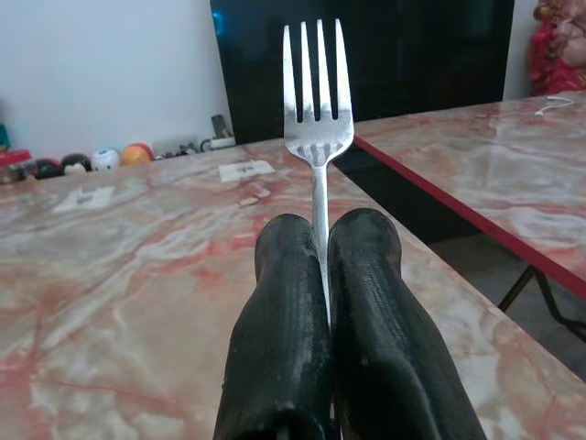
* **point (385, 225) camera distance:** 9.5 cm
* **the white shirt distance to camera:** not in the image
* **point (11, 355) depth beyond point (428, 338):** 25.4 cm
